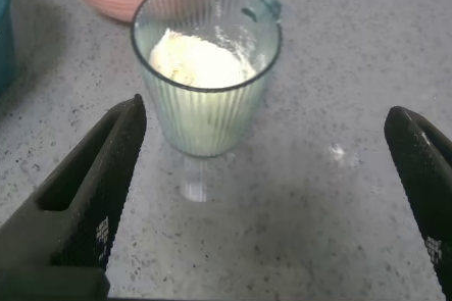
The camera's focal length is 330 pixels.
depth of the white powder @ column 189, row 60 9 inches
